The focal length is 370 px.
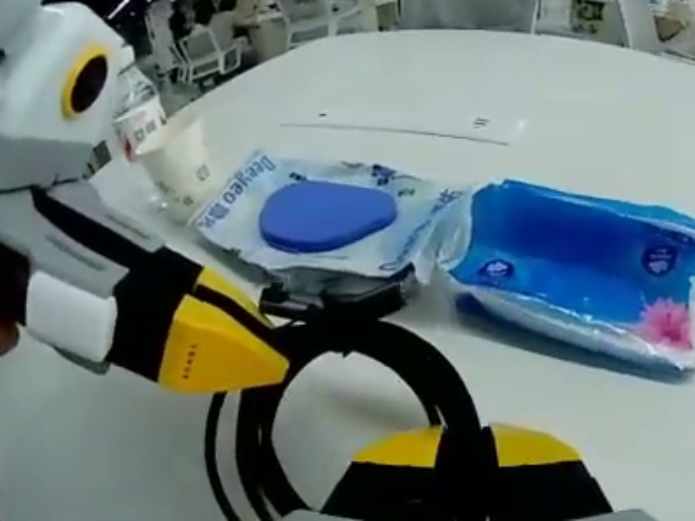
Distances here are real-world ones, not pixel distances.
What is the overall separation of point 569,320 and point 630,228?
0.057 meters

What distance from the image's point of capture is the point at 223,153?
413 mm

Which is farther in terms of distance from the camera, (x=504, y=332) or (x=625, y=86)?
(x=625, y=86)

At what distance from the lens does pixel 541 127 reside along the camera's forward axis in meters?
0.282

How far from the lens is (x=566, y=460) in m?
0.073

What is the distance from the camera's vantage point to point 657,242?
5.20 inches

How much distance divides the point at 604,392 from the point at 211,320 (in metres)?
0.152

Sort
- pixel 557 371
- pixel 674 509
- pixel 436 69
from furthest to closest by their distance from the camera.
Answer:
pixel 436 69 > pixel 557 371 > pixel 674 509

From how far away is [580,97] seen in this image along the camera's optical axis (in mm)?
318

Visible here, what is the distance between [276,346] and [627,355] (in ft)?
0.481

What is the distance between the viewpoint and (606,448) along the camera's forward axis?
0.342 ft

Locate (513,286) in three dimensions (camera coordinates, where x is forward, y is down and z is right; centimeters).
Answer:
(15.6, 1.2, 7.4)

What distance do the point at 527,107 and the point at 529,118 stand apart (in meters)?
0.029

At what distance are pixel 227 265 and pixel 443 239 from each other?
0.151 meters

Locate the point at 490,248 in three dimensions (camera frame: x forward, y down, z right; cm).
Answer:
(17.4, -0.6, 7.0)

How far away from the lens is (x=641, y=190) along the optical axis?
193 millimetres

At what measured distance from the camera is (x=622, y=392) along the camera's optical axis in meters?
0.116

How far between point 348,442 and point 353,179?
0.616 ft

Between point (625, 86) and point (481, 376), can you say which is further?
point (625, 86)

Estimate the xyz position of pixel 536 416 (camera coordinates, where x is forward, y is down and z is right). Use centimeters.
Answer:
(12.5, 6.4, 7.2)

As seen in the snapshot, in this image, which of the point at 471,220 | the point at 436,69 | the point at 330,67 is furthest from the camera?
the point at 330,67

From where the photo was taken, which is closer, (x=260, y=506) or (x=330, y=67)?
(x=260, y=506)

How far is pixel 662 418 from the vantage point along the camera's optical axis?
0.101m
